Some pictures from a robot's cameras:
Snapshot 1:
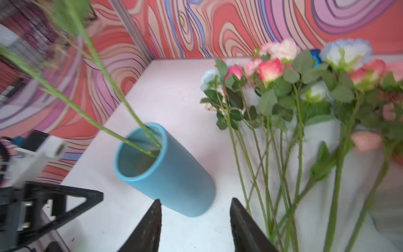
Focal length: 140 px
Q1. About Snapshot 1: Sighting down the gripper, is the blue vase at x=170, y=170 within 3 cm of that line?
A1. No.

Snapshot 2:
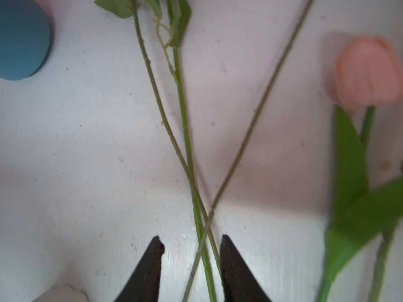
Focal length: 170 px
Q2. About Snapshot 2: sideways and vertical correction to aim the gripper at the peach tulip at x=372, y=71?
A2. Centering the claw on the peach tulip at x=372, y=71 means moving it 11.8 cm right and 7.8 cm up.

